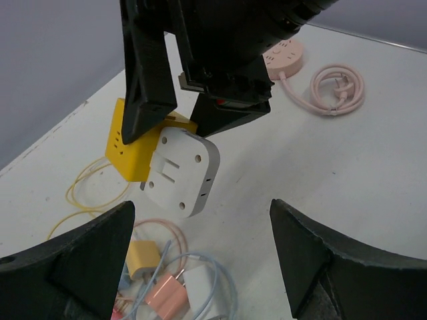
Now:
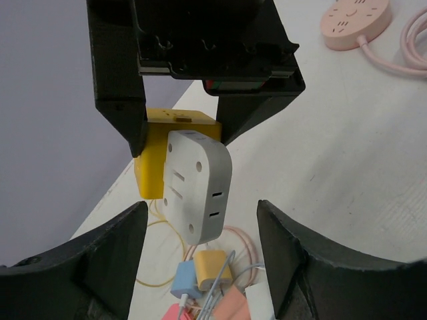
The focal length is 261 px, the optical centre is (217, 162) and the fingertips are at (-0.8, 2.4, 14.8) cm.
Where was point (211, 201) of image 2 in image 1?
[204, 185]
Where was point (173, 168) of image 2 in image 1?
[166, 157]
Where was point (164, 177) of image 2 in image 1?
[151, 163]
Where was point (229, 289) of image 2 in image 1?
[161, 276]
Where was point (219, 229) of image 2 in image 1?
[201, 207]
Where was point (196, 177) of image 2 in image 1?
[194, 166]
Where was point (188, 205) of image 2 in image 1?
[181, 187]
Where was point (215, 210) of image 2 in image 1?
[204, 192]
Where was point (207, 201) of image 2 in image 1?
[202, 184]
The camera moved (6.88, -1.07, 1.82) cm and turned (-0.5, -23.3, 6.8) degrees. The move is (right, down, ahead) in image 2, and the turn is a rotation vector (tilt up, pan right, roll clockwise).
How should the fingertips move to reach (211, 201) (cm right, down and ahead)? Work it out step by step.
Match in image 1: (204, 185)
Lens distortion: small
Corrected for the turn = (204, 185) rotated by (0.5, 23.3, -6.8) degrees = (317, 179)
Disparity in x = 317 − 211 = 106 px
Pixels from centre = 317 − 217 = 100 px
Depth = (focal length × move right − pixels from centre × move ahead) / disparity = (261 × 6.88 − 100 × 1.82) / 106 = (1795.68 − 182) / 106 = 1613.68 / 106 = 15.2 cm
Right of the camera = (x − centre x) × depth / focal length = (211 − 217) × 15.2 / 261 = -0.3 cm
Down from the camera = (y − centre y) × depth / focal length = (201 − 162) × 15.2 / 261 = 2.3 cm
From the fingertips = (right, down, depth) − fingertips = (-0.3, 2.3, 15.2) − (-0.8, 2.4, 14.8) = (0.5, -0.1, 0.4) cm
Would the fingertips close on that exact spot? yes
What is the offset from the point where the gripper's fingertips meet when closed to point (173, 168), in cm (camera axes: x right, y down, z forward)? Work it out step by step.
Match in image 1: (166, 157)
Lens distortion: small
Corrected for the turn = (166, 157) rotated by (0.5, 23.3, -6.8) degrees = (273, 154)
Disparity in x = 273 − 173 = 100 px
Pixels from centre = 273 − 217 = 56 px
Depth = (focal length × move right − pixels from centre × move ahead) / disparity = (261 × 6.88 − 56 × 1.82) / 100 = (1795.68 − 101.92) / 100 = 1693.76 / 100 = 16.9 cm
Right of the camera = (x − centre x) × depth / focal length = (173 − 217) × 16.9 / 261 = -2.8 cm
Down from the camera = (y − centre y) × depth / focal length = (168 − 162) × 16.9 / 261 = 0.4 cm
From the fingertips = (right, down, depth) − fingertips = (-2.8, 0.4, 16.9) − (-0.8, 2.4, 14.8) = (-2.0, -2.0, 2.1) cm
Would the fingertips close on that exact spot? no
